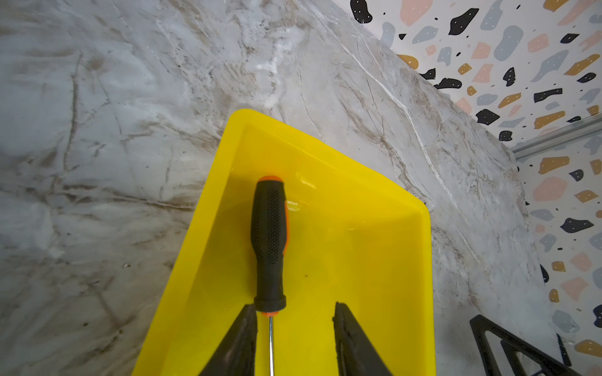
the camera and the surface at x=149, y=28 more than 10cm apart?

yes

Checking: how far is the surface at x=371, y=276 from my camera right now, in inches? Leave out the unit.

8.1

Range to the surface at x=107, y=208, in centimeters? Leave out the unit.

14.4

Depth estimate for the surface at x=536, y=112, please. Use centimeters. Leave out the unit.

48.2

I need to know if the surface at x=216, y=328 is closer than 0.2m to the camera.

yes

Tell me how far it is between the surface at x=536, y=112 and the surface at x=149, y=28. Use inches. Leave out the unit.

29.0

